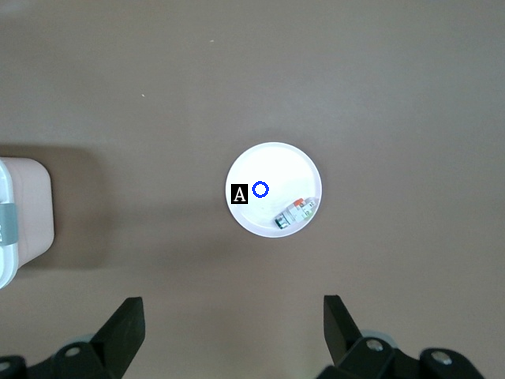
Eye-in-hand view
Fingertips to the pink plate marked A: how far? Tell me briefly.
Something like 44.5 centimetres.
